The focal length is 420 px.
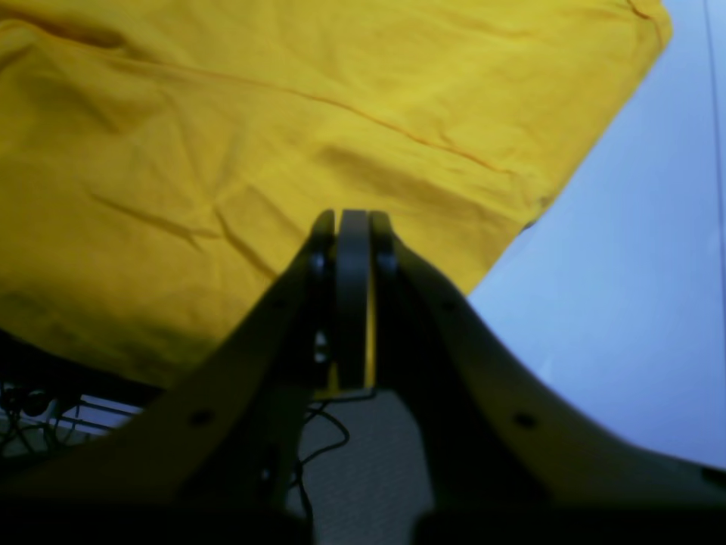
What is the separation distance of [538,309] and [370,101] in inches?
4.76

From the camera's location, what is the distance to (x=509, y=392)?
63 mm

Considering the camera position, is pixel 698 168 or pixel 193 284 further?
pixel 698 168

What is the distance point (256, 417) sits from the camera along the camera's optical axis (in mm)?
64

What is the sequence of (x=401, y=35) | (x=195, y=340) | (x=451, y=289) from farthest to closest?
(x=401, y=35) > (x=195, y=340) > (x=451, y=289)

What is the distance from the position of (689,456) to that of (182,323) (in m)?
0.21

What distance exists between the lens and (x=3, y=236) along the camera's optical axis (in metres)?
0.15

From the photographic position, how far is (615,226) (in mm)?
200

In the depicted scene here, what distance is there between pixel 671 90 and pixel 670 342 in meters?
0.15

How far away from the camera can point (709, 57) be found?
245 millimetres

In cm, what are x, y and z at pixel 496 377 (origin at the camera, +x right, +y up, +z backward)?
(2.1, -1.7, -6.6)

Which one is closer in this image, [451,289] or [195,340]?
[451,289]

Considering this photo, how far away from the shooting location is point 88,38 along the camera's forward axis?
0.580ft

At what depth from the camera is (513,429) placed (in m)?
0.06

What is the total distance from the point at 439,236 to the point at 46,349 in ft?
0.52

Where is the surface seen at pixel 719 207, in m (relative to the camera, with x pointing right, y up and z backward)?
(0.186, 0.034, -0.215)

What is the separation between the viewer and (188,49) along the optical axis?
0.606 feet

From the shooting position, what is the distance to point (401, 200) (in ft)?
0.59

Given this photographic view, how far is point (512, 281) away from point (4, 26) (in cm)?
23.6

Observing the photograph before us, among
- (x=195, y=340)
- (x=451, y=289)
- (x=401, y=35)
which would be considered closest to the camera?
(x=451, y=289)

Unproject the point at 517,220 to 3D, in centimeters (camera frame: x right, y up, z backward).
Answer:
(6.7, 2.2, -17.9)

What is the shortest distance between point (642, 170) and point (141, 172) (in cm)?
23.7

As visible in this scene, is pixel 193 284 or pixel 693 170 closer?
pixel 193 284
